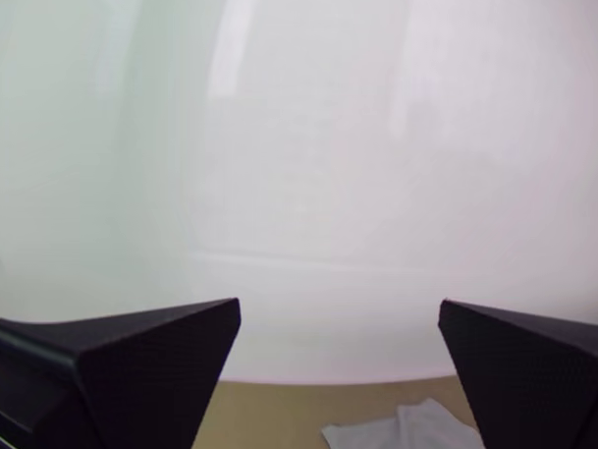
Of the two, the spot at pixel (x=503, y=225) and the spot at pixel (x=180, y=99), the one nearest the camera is the spot at pixel (x=180, y=99).
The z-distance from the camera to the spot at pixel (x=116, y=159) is 439 mm.
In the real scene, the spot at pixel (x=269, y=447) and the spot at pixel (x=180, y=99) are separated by 519 mm, point to point.
